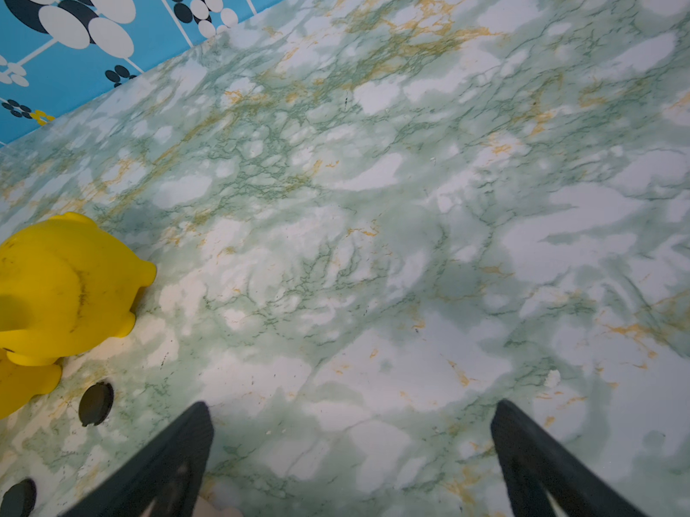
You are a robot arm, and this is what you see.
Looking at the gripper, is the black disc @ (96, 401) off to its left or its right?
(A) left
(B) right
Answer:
A
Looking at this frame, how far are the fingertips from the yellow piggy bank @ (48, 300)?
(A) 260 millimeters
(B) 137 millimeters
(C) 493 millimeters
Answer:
A
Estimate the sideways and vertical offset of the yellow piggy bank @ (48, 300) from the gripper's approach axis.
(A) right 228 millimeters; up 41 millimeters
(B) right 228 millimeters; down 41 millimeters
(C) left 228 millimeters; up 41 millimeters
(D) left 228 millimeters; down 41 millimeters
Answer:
D
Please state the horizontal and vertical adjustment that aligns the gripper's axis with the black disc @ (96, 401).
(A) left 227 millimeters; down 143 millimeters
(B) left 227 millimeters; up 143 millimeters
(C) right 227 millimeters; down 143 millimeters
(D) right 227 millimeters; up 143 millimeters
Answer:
A
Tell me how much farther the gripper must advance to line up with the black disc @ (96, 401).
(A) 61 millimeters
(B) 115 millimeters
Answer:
B
